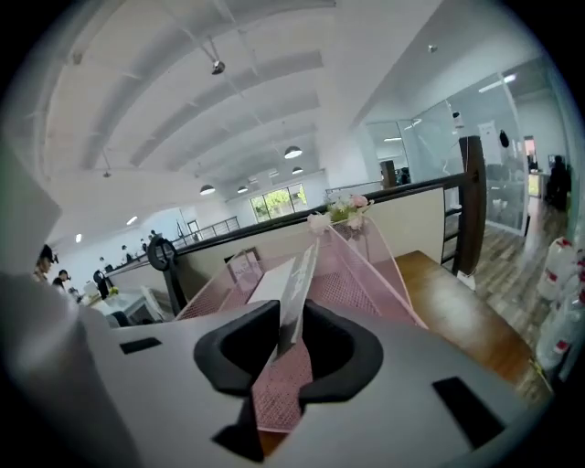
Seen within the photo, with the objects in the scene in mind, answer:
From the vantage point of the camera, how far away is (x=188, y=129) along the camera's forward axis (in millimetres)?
2537

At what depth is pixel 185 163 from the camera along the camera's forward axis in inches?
148.58

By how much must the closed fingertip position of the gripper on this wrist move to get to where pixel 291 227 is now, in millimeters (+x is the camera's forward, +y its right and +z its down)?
(476, 10, -69)

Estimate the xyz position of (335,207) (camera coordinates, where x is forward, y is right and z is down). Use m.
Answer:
(0.402, 0.138, -0.073)

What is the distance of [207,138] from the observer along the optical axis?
321.7 centimetres

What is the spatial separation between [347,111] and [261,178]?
4950 mm

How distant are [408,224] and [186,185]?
6.649 m

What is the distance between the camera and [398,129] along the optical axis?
7.976 feet

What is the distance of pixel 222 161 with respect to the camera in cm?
462.5

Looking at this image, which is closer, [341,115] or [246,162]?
[341,115]

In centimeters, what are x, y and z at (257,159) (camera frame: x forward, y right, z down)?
(532.2, -138.4, -299.9)

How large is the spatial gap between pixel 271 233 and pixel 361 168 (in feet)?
10.477

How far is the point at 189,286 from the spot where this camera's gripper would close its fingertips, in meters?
0.955

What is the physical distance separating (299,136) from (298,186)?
2.258 meters

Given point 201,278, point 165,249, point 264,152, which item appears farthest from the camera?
point 264,152

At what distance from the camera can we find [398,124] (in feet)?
7.597

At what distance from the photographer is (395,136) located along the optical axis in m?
2.538

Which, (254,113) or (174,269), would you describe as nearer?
(174,269)

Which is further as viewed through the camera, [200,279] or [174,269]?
[200,279]

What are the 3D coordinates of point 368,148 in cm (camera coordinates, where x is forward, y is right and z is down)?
(252.1, 172.2, -181.0)

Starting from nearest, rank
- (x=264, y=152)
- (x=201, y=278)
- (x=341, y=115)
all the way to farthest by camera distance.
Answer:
(x=201, y=278) < (x=341, y=115) < (x=264, y=152)

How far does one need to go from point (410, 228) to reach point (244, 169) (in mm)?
6354

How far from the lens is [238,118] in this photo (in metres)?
2.895

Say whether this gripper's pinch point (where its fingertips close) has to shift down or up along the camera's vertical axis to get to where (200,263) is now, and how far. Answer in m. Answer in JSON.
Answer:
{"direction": "down", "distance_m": 0.134}

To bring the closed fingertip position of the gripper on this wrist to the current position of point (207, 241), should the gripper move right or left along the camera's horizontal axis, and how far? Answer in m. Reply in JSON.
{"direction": "left", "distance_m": 0.459}

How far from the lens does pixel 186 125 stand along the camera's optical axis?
239.4 centimetres

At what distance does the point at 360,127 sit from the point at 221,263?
3534 mm
